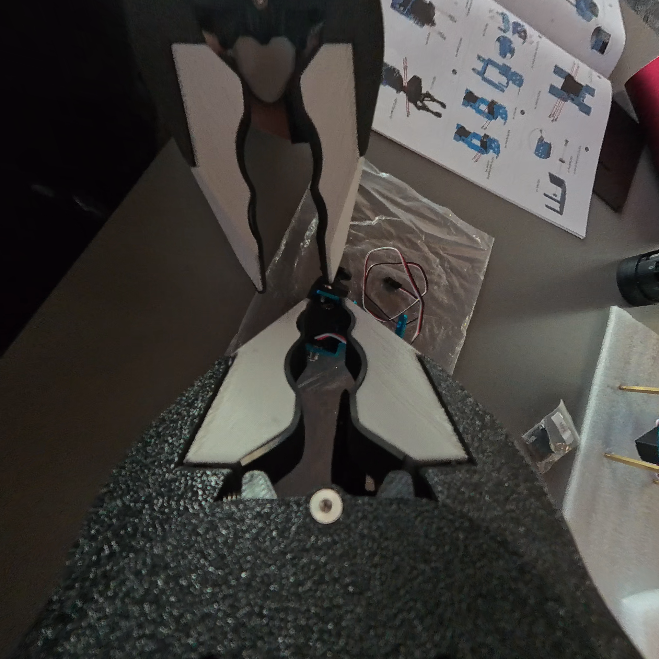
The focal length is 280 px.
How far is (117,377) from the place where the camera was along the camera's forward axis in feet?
0.570

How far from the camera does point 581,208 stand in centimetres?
29.9

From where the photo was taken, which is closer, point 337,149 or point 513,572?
point 513,572

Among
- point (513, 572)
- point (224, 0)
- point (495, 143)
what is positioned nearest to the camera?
point (513, 572)

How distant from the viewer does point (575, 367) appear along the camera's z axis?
0.901 ft

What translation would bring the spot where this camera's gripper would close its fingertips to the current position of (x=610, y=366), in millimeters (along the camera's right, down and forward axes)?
(285, 53, 128)

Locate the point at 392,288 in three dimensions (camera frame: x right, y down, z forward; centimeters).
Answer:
(5.3, -3.4, 23.1)

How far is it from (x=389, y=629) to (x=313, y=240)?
212 millimetres

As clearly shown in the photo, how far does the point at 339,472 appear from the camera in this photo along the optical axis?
203 millimetres

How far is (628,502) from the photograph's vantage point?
268 mm

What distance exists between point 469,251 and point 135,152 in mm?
286

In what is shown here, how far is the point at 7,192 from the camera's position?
17.0 cm

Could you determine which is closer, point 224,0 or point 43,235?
point 224,0

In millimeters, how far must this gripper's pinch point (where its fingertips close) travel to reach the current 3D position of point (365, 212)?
119

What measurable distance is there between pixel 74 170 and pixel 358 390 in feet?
0.805

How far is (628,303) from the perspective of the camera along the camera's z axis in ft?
1.000

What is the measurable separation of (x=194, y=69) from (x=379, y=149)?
0.175 meters

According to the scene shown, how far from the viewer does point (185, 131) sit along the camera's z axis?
0.115 m

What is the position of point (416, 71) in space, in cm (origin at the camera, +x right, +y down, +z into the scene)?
(8.2, -24.2, 26.0)

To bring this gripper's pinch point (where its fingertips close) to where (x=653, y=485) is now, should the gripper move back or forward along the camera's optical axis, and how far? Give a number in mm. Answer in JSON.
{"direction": "forward", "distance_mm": 126}

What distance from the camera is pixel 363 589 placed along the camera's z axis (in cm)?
4.2

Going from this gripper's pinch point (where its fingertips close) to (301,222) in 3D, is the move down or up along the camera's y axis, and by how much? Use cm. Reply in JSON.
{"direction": "up", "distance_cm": 6.9}

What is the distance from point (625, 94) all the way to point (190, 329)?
1.842 feet

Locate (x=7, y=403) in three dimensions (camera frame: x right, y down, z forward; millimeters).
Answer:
(-184, 42, 158)

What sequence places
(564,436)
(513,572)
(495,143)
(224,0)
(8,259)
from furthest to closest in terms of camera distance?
(495,143) → (564,436) → (8,259) → (224,0) → (513,572)

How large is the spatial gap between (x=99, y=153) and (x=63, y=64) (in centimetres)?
5.1

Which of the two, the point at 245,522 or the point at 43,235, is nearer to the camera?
the point at 245,522
